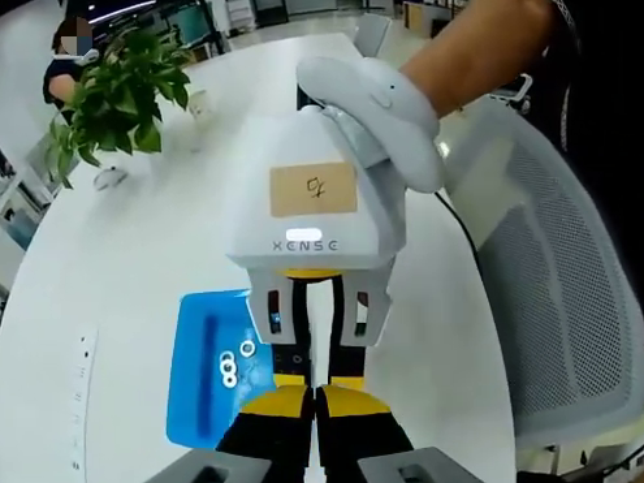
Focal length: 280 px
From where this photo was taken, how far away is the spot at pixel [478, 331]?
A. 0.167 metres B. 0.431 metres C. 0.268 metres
C.

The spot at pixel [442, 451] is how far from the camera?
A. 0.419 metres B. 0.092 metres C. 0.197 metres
C.

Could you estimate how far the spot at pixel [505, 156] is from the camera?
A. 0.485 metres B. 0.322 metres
B.

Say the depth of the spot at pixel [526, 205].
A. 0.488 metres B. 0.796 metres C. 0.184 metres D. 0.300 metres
D.

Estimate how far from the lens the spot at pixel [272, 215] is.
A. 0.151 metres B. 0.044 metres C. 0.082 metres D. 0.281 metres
C.

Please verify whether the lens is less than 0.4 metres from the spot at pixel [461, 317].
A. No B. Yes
B.

